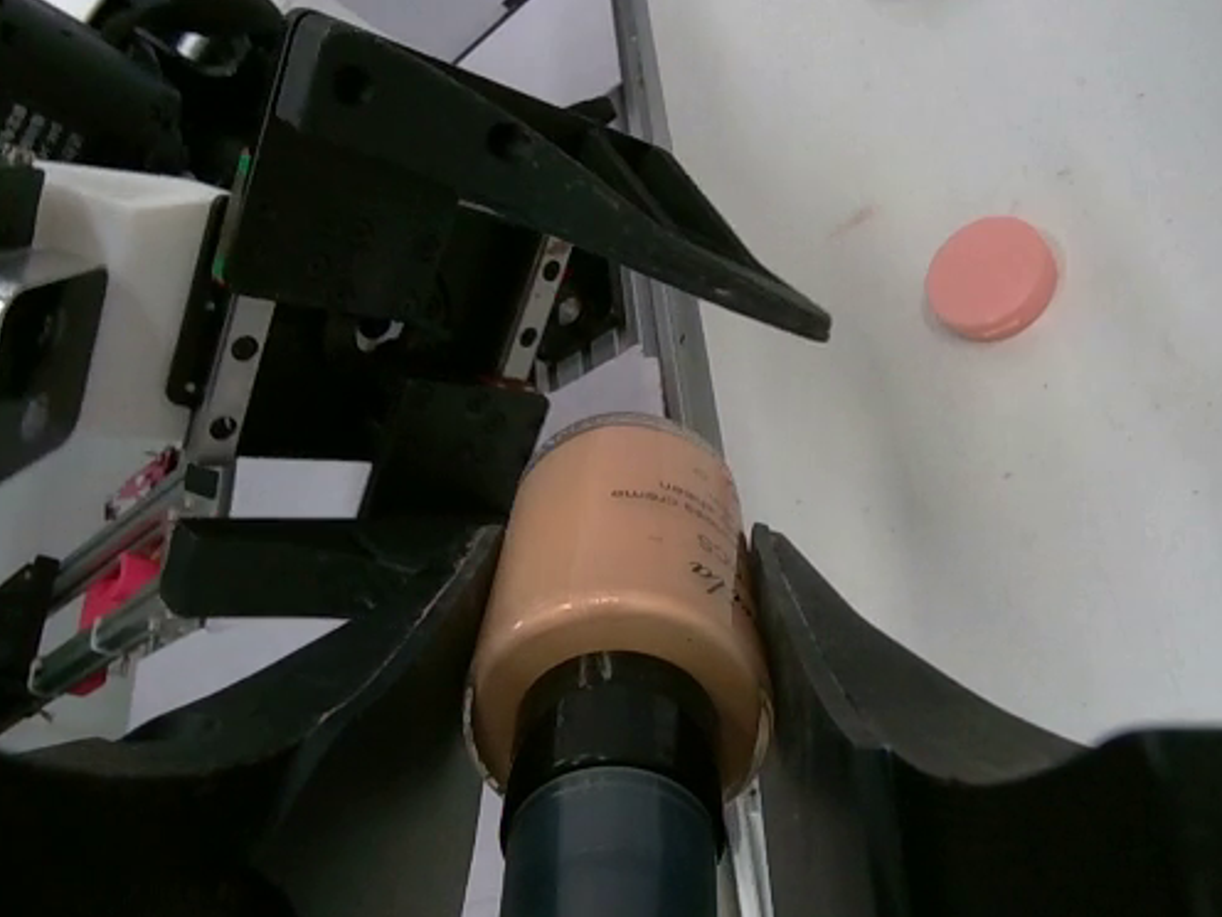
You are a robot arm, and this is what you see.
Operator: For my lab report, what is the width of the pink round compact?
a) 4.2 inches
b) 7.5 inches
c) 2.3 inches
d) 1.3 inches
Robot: c) 2.3 inches
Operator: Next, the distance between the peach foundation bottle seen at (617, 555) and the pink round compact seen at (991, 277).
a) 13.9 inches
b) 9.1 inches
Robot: a) 13.9 inches
